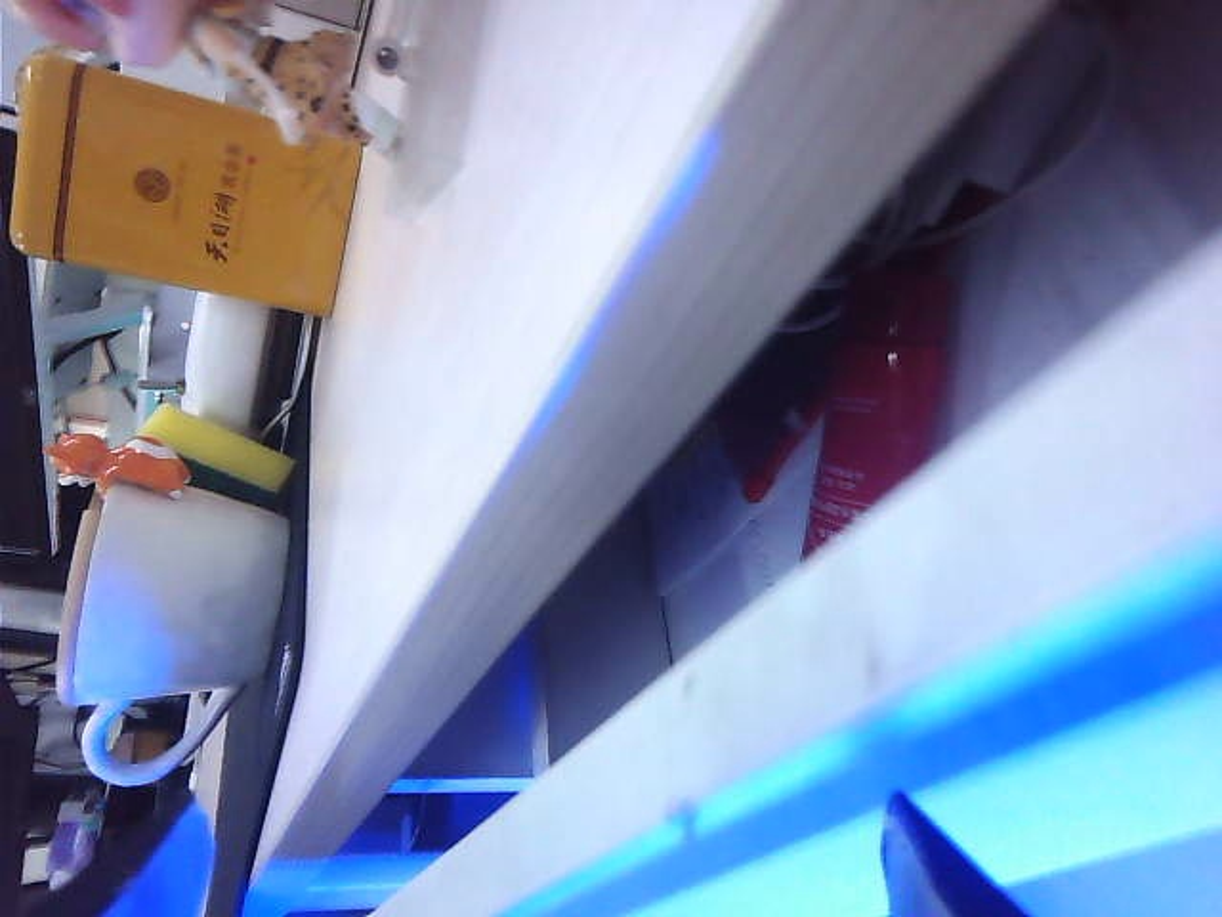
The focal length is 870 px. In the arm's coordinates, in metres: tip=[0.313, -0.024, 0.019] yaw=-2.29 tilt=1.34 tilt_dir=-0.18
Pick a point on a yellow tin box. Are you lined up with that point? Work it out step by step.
Yellow tin box: at (155, 182)
Going straight down, the gripper lands at: (761, 806)
Gap right in the picture ≈ -0.256 m
Gap up in the picture ≈ 0.259 m
Picture right, in the arm's axes = (cos(yaw), sin(yaw)) = (cos(-2.29), sin(-2.29)) = (-0.659, -0.752)
Picture up, in the arm's axes = (-sin(yaw), cos(yaw)) = (0.752, -0.659)
Move = gap right × picture right + gap up × picture up = -0.256 × (-0.659, -0.752) + 0.259 × (0.752, -0.659) = (0.363, 0.022) m
Target = tip + move = (0.313, -0.024) + (0.363, 0.022) = (0.676, -0.002) m
Length of the move = √(0.363² + 0.022²) = 0.364 m
Lined up (within 0.02 m)? 0.364 ≥ 0.02, so no
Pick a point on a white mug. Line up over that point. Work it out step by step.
White mug: at (176, 581)
Going straight down, the gripper lands at: (761, 806)
Gap right in the picture ≈ -0.299 m
Gap up in the picture ≈ 0.097 m
Picture right, in the arm's axes = (cos(yaw), sin(yaw)) = (cos(-2.29), sin(-2.29)) = (-0.659, -0.752)
Picture up, in the arm's axes = (-sin(yaw), cos(yaw)) = (0.752, -0.659)
Move = gap right × picture right + gap up × picture up = -0.299 × (-0.659, -0.752) + 0.097 × (0.752, -0.659) = (0.270, 0.161) m
Target = tip + move = (0.313, -0.024) + (0.270, 0.161) = (0.583, 0.137) m
Length of the move = √(0.270² + 0.161²) = 0.314 m
Lined up already (within 0.02 m)? 0.314 ≥ 0.02, so no
